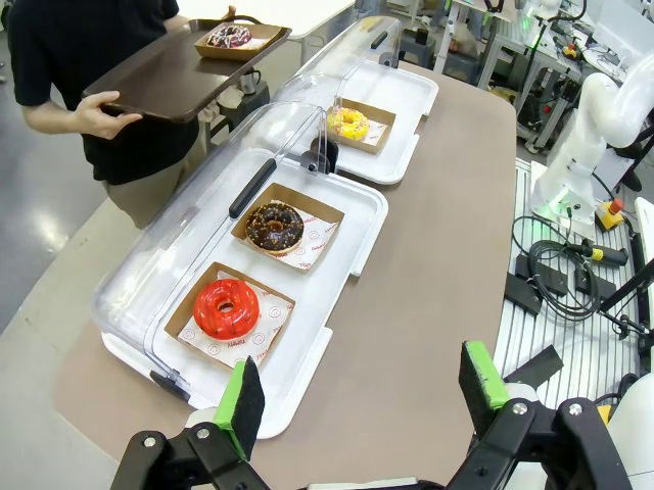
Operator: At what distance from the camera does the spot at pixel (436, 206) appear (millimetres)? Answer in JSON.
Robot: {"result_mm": 684}
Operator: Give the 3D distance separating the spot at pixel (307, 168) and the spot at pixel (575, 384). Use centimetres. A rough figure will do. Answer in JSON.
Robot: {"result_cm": 73}
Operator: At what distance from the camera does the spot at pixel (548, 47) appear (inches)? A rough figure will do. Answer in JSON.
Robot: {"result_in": 72}
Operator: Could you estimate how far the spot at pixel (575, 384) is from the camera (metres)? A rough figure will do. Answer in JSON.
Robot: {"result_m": 0.64}
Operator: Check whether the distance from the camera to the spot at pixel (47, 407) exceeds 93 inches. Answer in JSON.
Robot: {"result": false}
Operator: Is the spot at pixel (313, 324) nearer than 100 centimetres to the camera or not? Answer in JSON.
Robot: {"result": true}
